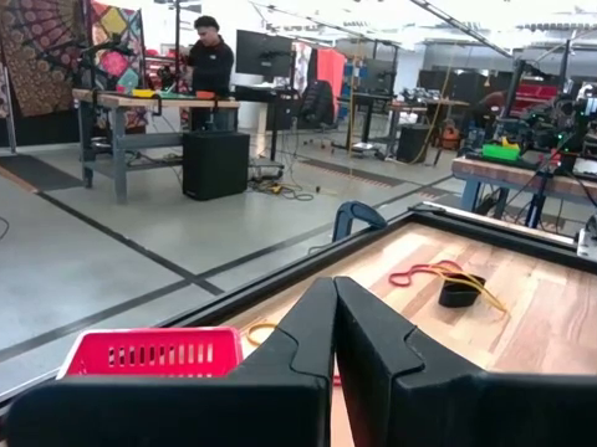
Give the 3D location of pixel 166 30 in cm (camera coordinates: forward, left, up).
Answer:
(392.0, 128.7, 188.1)

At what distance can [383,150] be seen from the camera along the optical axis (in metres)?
5.577

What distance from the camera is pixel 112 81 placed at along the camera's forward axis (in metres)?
3.245

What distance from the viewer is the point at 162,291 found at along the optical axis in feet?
7.041

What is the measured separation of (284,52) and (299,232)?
2292 millimetres

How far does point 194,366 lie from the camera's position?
29.6 centimetres

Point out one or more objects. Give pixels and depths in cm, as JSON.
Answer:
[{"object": "red basket", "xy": [148, 352], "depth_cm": 29.0}]

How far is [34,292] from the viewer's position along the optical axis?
2.003 metres

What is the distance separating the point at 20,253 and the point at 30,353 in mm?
1025

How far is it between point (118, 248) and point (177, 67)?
1.698 meters

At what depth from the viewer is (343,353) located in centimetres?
8.8

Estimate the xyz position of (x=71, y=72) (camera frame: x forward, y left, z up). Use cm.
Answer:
(435.4, 245.6, 163.6)

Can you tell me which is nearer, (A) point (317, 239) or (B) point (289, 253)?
(B) point (289, 253)

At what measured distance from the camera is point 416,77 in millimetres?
5150

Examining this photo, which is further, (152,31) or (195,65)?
(152,31)

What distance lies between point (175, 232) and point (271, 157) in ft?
7.329

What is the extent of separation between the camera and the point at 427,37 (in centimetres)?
483.7

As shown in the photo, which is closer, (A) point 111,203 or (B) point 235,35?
(A) point 111,203
